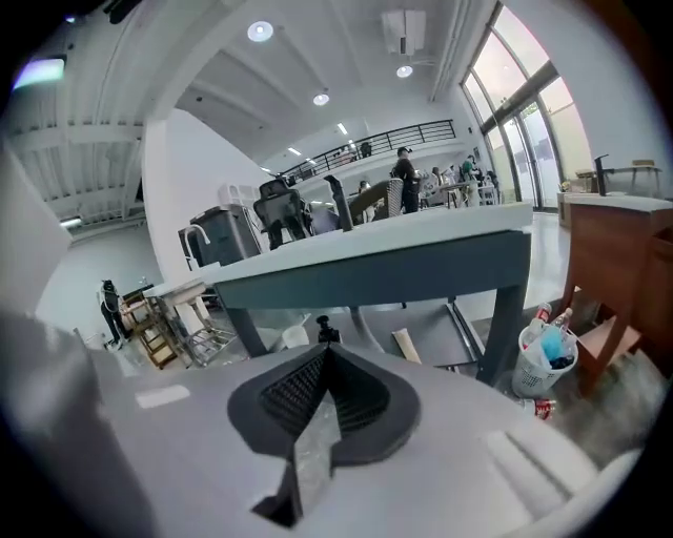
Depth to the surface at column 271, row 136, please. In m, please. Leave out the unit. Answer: 5.7
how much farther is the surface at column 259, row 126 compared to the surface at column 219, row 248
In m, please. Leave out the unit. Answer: 3.8
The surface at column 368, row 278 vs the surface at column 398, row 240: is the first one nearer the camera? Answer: nope
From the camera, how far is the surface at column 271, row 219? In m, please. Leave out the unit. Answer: 1.6
